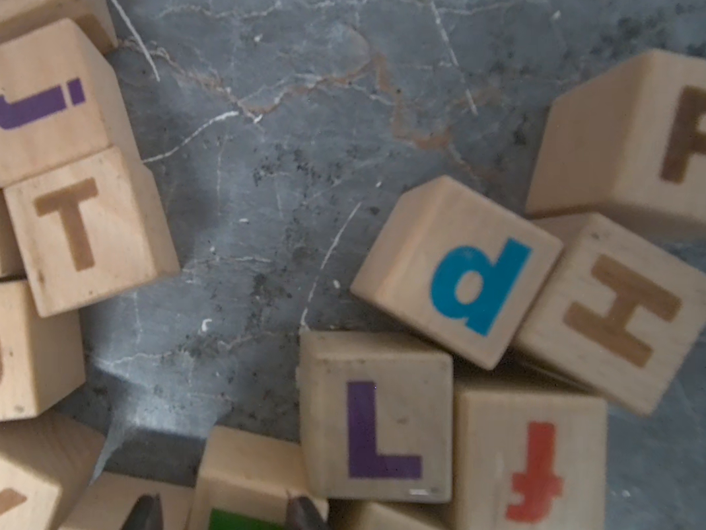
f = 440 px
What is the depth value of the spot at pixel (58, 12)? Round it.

9 cm or so.

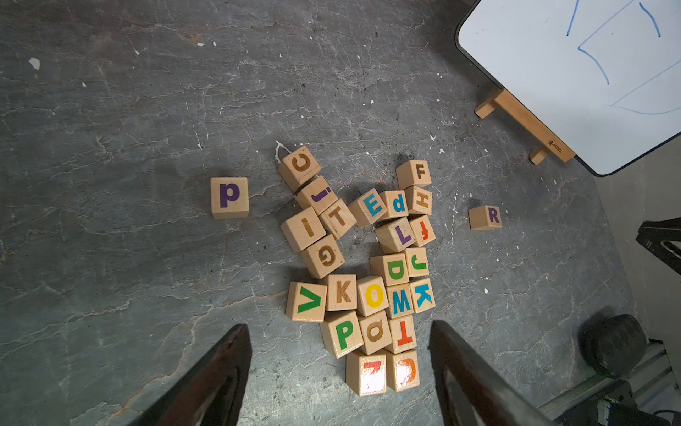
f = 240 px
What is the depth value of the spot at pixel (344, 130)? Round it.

31 cm or so.

